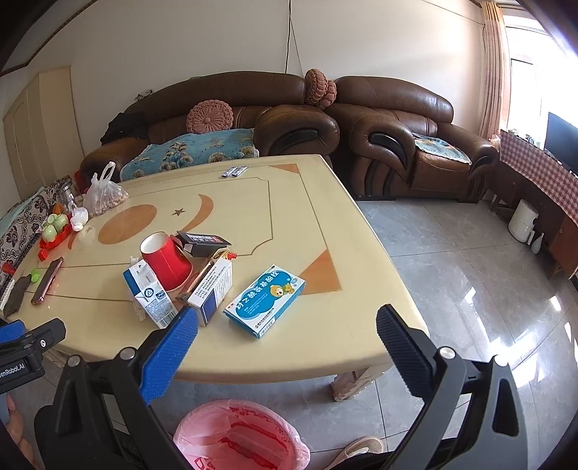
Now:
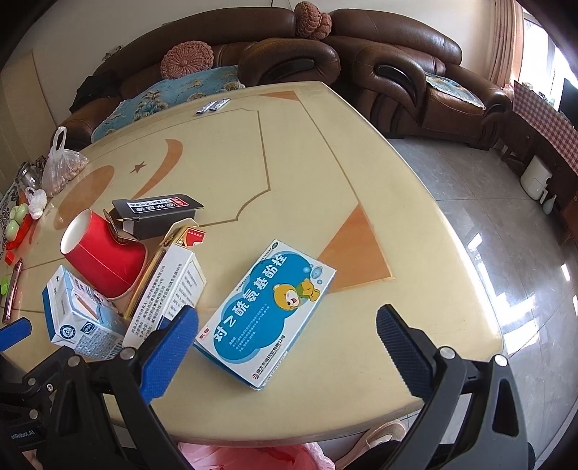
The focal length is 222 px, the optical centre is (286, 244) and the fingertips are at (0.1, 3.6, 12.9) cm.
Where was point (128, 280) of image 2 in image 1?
[179, 280]
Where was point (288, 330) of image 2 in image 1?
[276, 306]
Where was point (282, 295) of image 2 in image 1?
[274, 290]
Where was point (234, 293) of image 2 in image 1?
[249, 288]
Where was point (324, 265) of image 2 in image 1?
[299, 278]
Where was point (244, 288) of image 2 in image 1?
[254, 286]
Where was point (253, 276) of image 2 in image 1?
[260, 280]
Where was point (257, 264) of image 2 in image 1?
[262, 275]
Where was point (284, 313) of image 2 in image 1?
[275, 298]
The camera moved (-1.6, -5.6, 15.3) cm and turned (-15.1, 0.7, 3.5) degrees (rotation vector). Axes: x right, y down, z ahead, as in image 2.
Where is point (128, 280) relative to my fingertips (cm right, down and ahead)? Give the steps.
Match in image 1: (179, 280)
Lens distortion: noticeable, but triangulation still works here
Without the rotation = (179, 280) rotated by (15.1, -0.7, -3.5) degrees = (177, 228)
Disparity in y = 228 - 280 = -52 px
Pixels from centre = 228 - 244 = -16 px
Depth = (focal length * move down - pixels from centre * move ahead) / disparity = (222 * (-5.6) - (-16) * 15.3) / (-52) = (-1243.2 - (-244.8)) / (-52) = -998.4 / (-52) = 19.2 cm
Right of the camera: about -16.9 cm
Down from the camera: about 3.8 cm
Offset = (right, down, depth) - fingertips = (-16.9, 3.8, 19.2) - (0.1, 3.6, 12.9) = (-17.0, 0.2, 6.3) cm
Between the fingers? no
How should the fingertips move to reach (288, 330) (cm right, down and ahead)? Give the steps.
Match in image 1: (276, 306)
Lens distortion: small
Without the rotation = (276, 306) rotated by (15.1, -0.7, -3.5) degrees = (276, 247)
Disparity in y = 247 - 330 = -83 px
Pixels from centre = 247 - 244 = 3 px
Depth = (focal length * move down - pixels from centre * move ahead) / disparity = (222 * (-5.6) - 3 * 15.3) / (-83) = (-1243.2 - 45.9) / (-83) = -1289.1 / (-83) = 15.5 cm
Right of the camera: about 0.2 cm
Down from the camera: about 6.3 cm
Offset = (right, down, depth) - fingertips = (0.2, 6.3, 15.5) - (0.1, 3.6, 12.9) = (0.1, 2.7, 2.6) cm
Between the fingers? no
